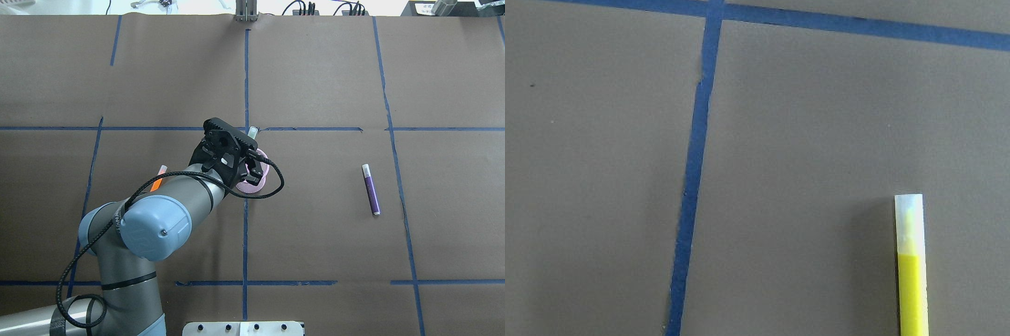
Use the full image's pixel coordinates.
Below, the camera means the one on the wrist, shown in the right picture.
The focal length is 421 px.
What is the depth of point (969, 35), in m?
0.259
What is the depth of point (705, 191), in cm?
26.6
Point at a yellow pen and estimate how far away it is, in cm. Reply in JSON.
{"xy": [913, 307], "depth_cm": 25.6}
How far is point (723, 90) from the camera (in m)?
0.266
